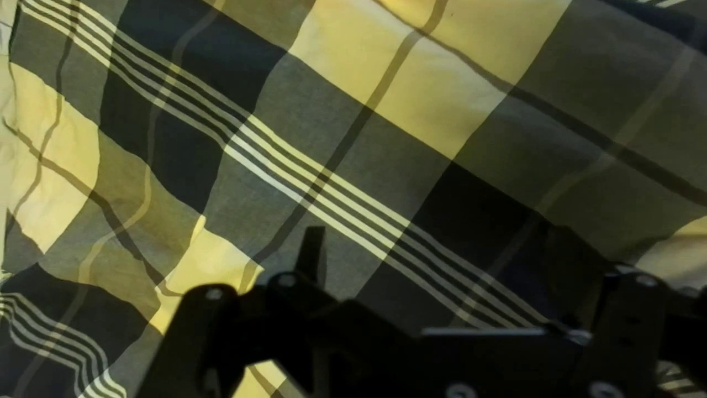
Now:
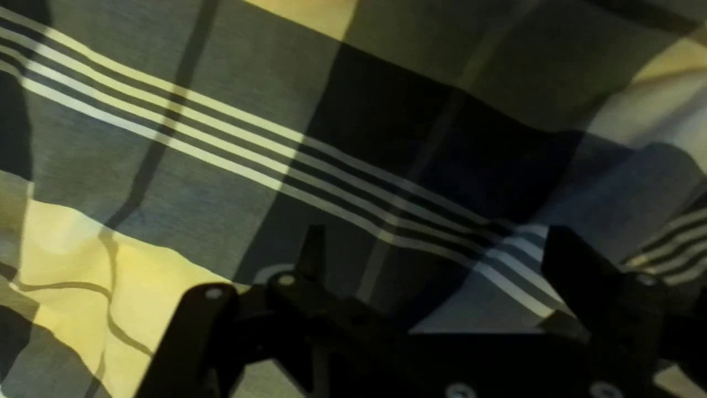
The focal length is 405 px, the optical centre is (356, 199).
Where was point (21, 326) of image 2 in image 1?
[138, 323]
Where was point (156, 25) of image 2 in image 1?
[324, 126]
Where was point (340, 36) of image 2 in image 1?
[452, 157]
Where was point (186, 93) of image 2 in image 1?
[331, 174]
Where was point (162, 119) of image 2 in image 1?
[308, 190]
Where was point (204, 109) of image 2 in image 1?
[340, 188]
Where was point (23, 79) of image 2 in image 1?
[225, 146]
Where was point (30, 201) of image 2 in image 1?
[199, 229]
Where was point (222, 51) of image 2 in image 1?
[364, 151]
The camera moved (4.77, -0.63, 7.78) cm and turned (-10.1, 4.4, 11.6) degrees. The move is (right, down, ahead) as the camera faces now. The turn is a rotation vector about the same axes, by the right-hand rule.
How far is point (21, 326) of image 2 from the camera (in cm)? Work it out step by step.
Match in image 1: (138, 323)
Lens distortion: small
With the camera's turn undone = (138, 323) rotated by (10.1, -4.4, -11.6) degrees = (131, 296)
Shift in x = 131 - 21 = 110 px
Pixels from centre = 131 - 356 = -225 px
Depth = (focal length * move right - pixels from centre * move ahead) / shift = (405 * 4.77 - (-225) * 7.78) / 110 = (1931.85 - (-1750.5)) / 110 = 3682.35 / 110 = 33.5 cm
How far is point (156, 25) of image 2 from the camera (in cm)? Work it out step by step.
Match in image 1: (324, 126)
Lens distortion: small
With the camera's turn undone = (324, 126) rotated by (10.1, -4.4, -11.6) degrees = (268, 60)
Shift in x = 268 - 156 = 112 px
Pixels from centre = 268 - 356 = -88 px
Depth = (focal length * move right - pixels from centre * move ahead) / shift = (405 * 4.77 - (-88) * 7.78) / 112 = (1931.85 - (-684.64)) / 112 = 2616.49 / 112 = 23.4 cm
